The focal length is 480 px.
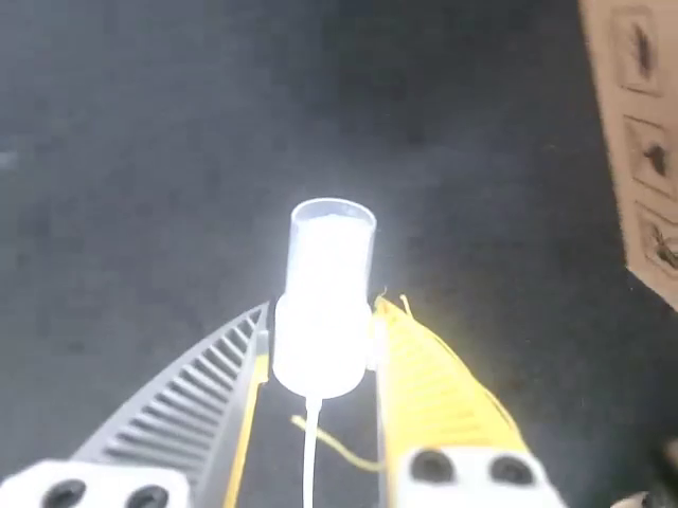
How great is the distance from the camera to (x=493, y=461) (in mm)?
75

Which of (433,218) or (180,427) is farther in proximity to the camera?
(433,218)

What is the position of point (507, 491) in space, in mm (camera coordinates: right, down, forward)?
(26, 35, 70)

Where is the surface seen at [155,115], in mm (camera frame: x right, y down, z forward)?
(-58, -45, 164)

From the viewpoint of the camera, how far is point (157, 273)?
0.189 metres

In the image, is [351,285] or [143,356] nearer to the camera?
[351,285]

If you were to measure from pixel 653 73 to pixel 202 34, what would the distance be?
0.132 meters

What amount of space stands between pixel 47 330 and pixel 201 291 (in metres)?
0.070

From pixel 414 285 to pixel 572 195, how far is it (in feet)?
0.216

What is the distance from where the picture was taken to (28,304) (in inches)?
7.75

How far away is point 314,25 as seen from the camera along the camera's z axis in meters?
0.153

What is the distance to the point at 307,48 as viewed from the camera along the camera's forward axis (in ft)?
0.509

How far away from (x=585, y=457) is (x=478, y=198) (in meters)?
0.145

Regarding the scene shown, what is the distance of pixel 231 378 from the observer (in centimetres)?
10.0

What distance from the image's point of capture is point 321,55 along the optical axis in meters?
0.156

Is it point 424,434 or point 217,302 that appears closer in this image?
point 424,434

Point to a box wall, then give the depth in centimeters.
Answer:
(636,160), 15.7 centimeters

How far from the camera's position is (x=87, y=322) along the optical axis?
199mm
